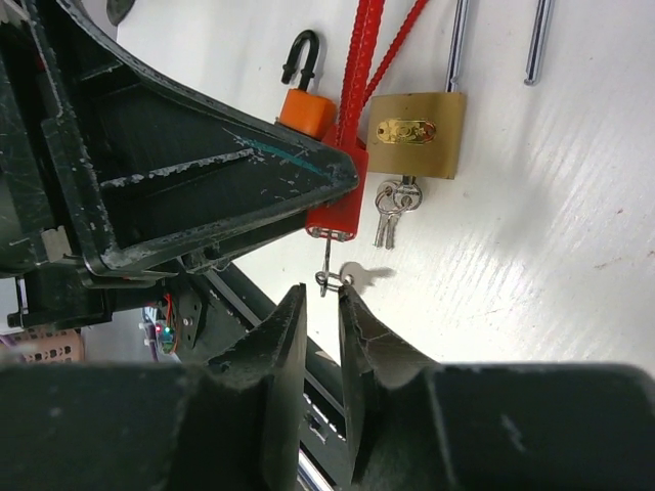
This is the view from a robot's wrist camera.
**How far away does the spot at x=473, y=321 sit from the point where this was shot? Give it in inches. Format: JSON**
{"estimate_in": 8.7}

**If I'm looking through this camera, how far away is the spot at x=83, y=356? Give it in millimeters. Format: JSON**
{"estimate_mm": 754}

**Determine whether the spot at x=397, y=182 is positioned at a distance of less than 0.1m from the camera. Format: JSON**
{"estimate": false}

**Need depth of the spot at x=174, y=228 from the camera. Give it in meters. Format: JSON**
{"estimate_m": 0.129}

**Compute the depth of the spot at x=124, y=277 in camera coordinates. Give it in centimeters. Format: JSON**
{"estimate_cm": 13.2}

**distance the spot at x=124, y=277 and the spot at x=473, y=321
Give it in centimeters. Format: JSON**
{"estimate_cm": 17.5}

